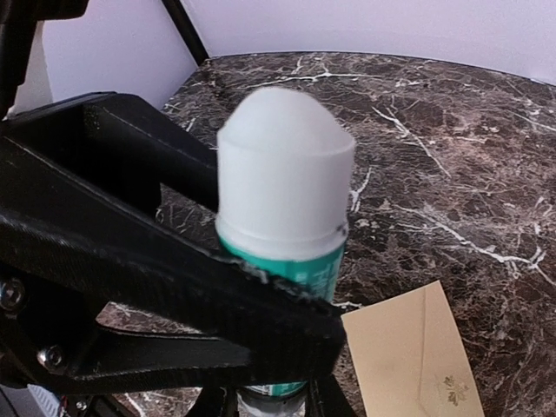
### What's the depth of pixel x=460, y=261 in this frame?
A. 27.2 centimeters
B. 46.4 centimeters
A

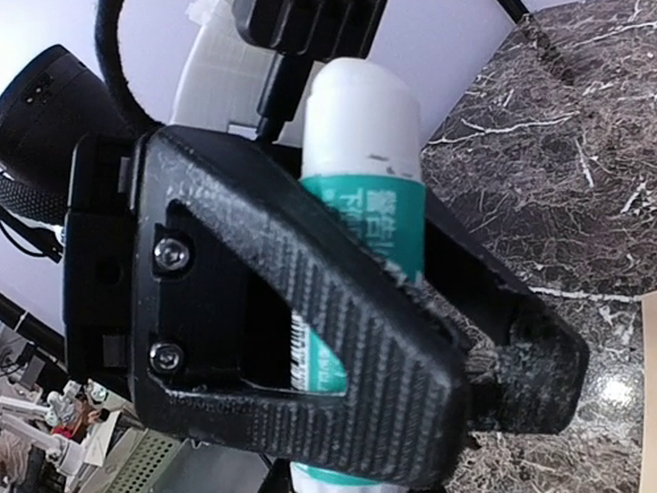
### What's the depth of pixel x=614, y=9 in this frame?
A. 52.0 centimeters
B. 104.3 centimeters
A

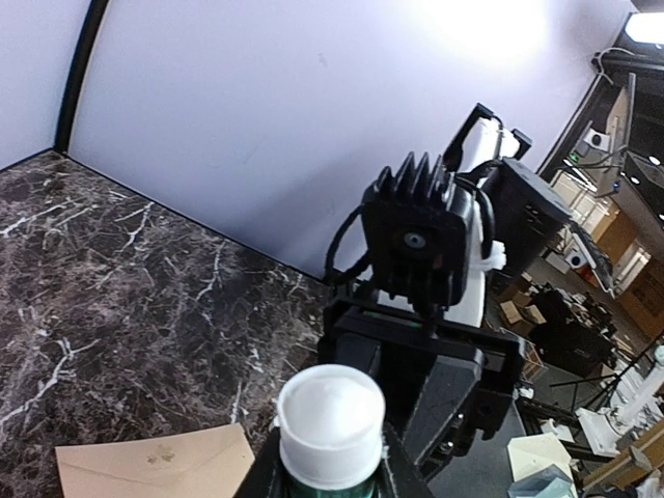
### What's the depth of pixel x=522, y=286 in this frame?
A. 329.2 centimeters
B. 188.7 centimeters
A

